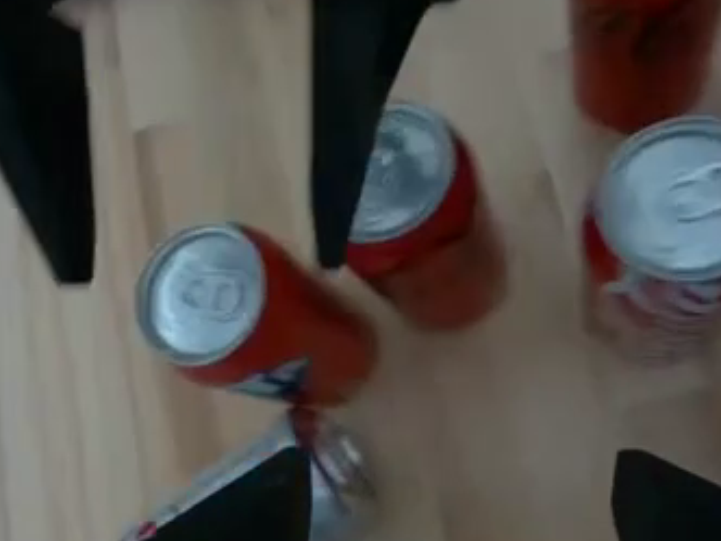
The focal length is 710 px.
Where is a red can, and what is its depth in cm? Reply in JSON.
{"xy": [648, 7], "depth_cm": 24.6}
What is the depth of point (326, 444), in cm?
31.9
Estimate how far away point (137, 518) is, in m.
0.388
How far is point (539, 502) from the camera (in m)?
0.331
